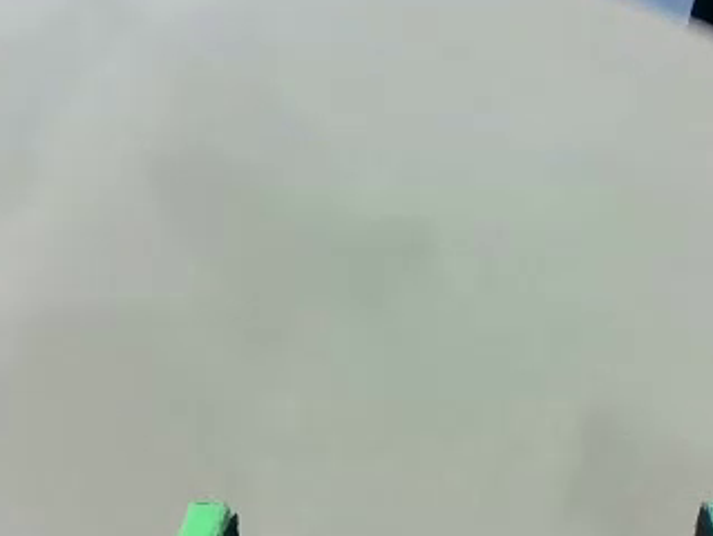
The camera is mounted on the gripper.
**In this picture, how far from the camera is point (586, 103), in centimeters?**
42.3

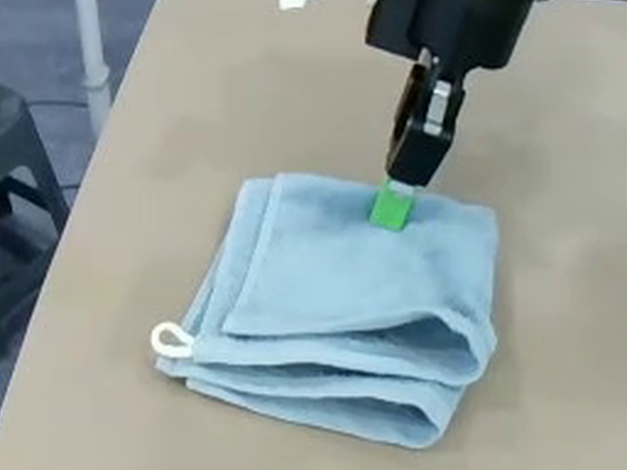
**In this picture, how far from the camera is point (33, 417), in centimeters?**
49.7

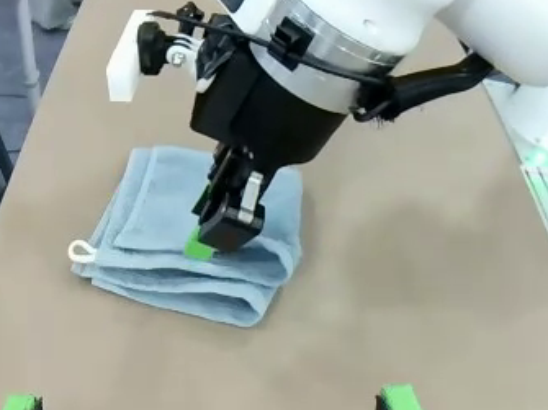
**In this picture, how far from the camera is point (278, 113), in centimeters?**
35.3

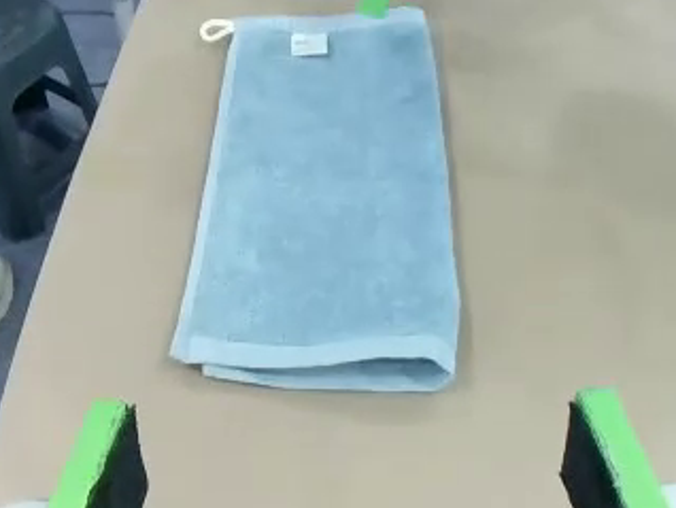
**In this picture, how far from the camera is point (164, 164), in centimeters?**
56.8

